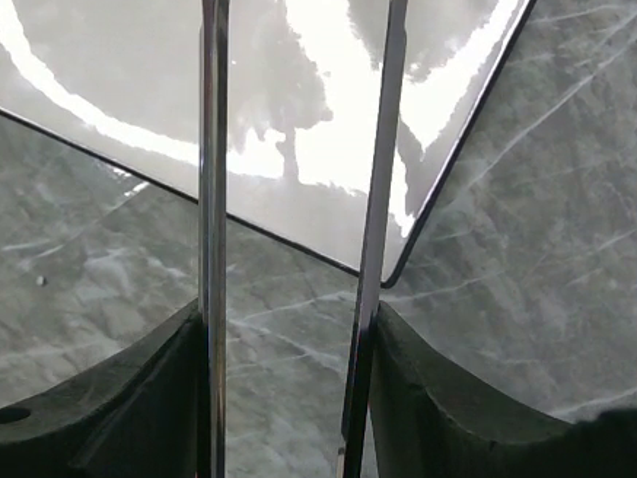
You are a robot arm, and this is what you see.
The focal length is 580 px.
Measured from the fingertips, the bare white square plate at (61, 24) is 162 mm away.
